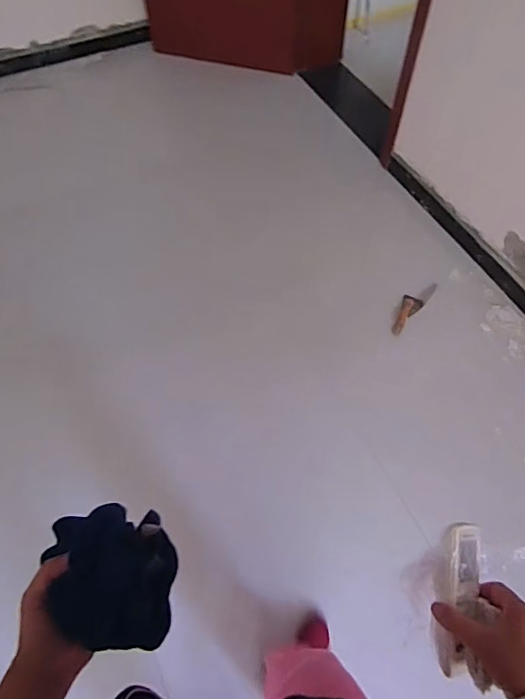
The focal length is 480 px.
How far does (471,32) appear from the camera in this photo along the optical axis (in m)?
1.73

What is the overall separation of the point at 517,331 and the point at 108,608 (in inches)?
71.87

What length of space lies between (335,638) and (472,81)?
1.93 m

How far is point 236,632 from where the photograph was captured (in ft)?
4.08

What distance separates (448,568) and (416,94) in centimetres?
200.1

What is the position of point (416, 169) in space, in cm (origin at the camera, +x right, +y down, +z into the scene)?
(66.7, -77.7, 212.9)

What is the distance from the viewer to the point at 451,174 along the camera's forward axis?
2001 millimetres

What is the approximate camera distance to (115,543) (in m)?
0.46

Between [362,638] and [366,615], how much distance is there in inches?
2.47

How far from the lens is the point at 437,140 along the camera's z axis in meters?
2.01

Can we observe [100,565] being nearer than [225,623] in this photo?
Yes

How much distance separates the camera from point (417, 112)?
2027mm

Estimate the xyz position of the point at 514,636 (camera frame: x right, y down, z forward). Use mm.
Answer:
(244, 277, 459)

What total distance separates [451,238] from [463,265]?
0.565 feet

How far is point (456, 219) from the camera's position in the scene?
2.04 metres

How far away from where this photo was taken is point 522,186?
5.824ft

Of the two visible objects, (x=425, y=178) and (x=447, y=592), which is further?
(x=425, y=178)

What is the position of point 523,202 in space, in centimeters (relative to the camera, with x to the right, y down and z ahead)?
(95.0, -53.5, 178.7)

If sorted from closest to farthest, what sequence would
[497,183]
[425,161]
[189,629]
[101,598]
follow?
[101,598]
[189,629]
[497,183]
[425,161]

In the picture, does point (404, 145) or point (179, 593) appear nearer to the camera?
point (179, 593)

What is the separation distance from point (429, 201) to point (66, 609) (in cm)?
213.5

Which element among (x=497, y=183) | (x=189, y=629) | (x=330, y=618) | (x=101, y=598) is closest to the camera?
(x=101, y=598)

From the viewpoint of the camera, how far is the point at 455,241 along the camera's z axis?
6.901 feet
